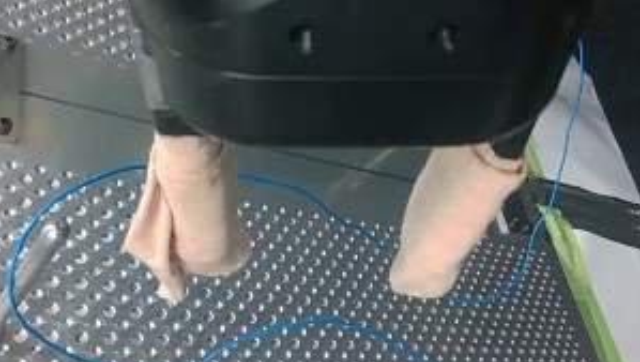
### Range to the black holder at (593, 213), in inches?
39.2 in

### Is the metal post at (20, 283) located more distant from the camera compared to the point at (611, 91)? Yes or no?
no

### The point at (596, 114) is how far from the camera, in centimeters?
119.5 cm

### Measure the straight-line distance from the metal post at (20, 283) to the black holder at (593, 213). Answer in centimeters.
86.8 cm

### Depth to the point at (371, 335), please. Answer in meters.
0.600 m

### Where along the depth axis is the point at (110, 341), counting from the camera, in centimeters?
45.5 cm

